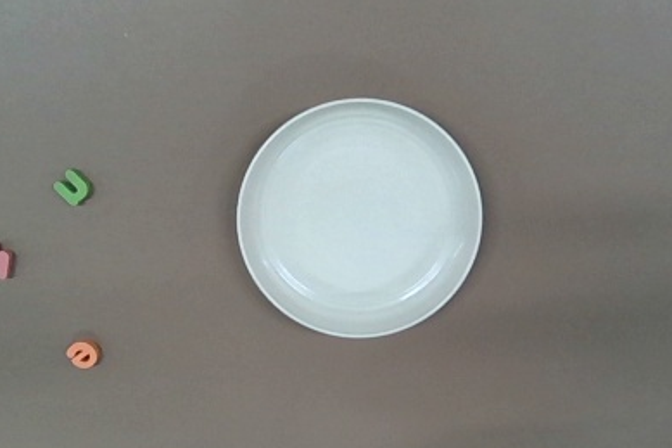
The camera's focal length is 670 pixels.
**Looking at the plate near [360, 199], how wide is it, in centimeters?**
19.8 centimeters.

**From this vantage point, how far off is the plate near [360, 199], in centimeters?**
55.5 centimeters.

